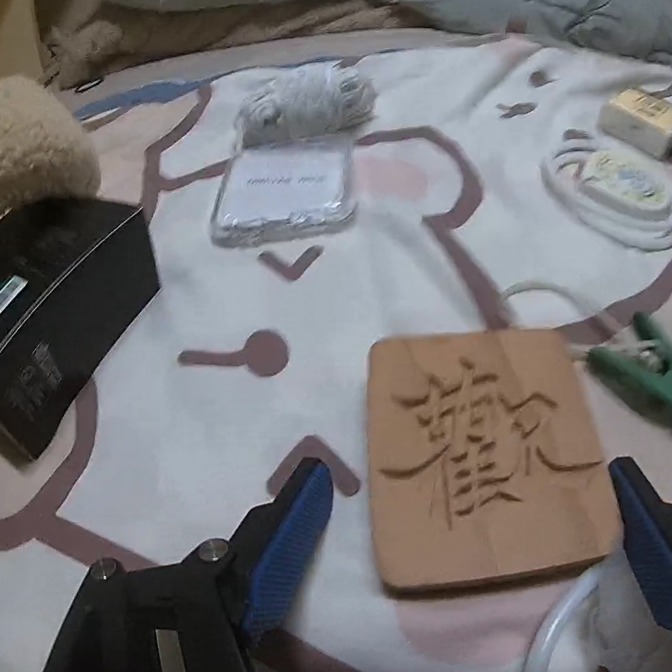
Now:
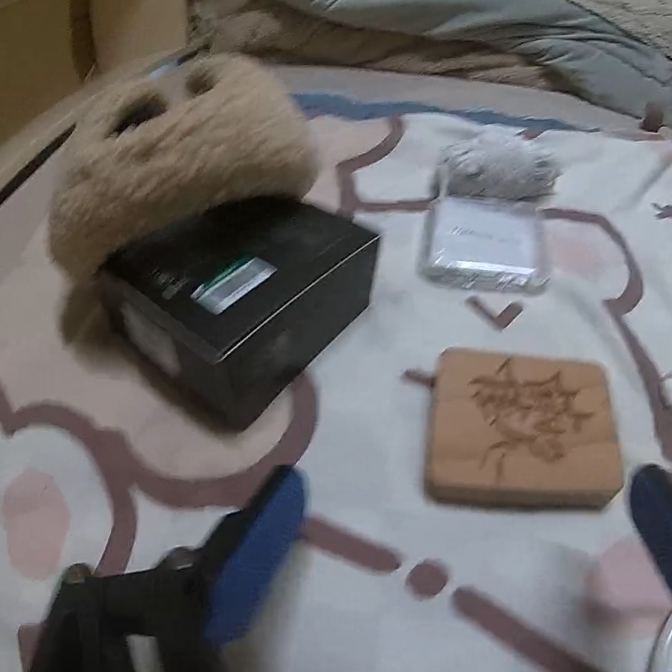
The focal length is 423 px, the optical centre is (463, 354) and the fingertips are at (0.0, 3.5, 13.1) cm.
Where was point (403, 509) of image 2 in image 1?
[179, 515]
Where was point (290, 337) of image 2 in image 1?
[49, 348]
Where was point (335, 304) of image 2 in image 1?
[97, 300]
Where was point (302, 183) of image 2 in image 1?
[73, 182]
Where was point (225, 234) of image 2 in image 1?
[2, 258]
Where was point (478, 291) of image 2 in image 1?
[272, 243]
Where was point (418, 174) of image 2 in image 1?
[223, 136]
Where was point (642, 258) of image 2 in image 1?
[481, 163]
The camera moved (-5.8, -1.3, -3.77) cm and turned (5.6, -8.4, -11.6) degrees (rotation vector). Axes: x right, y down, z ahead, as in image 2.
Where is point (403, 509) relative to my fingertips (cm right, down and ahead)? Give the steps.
Match in image 1: (179, 515)
Lens distortion: too large to triangulate
Depth by eye: about 14.0 cm
Right of the camera: about -2.1 cm
Down from the camera: about 5.5 cm
From the fingertips = (right, down, depth) - fingertips = (-2.1, 5.5, 14.0) - (0.0, 3.5, 13.1) = (-2.1, 2.0, 0.9) cm
Between the fingers? no
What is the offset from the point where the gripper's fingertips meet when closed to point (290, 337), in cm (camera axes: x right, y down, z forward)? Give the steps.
Match in image 1: (49, 348)
Lens distortion: too large to triangulate
Depth by eye: about 14.9 cm
Right of the camera: about -6.5 cm
Down from the camera: about -0.6 cm
From the fingertips = (right, down, depth) - fingertips = (-6.5, -0.6, 14.9) - (0.0, 3.5, 13.1) = (-6.5, -4.1, 1.8) cm
Between the fingers? no
